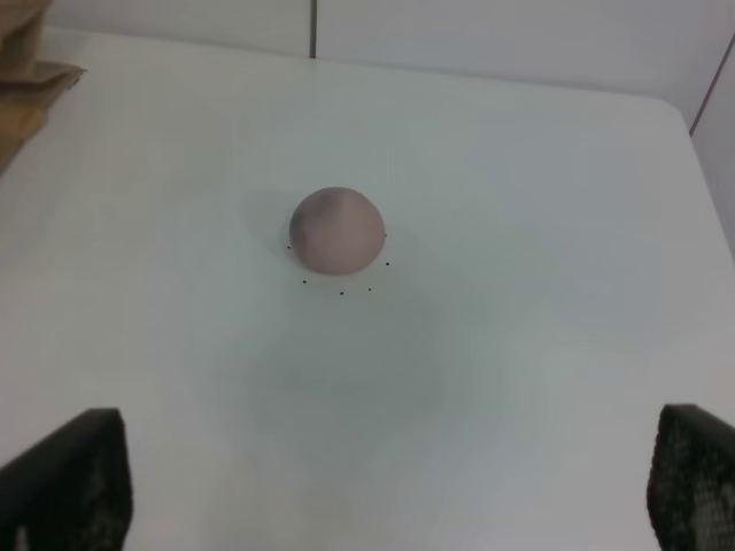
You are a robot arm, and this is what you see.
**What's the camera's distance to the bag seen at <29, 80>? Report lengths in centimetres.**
about 60.6 centimetres

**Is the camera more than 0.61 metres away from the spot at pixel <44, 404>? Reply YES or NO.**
NO

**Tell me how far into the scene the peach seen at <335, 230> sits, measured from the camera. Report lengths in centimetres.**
about 48.7 centimetres

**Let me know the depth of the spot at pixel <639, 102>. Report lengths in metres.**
about 0.705 metres

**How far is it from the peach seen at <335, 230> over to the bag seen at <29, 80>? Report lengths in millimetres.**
about 324 millimetres

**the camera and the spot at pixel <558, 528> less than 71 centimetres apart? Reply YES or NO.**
YES

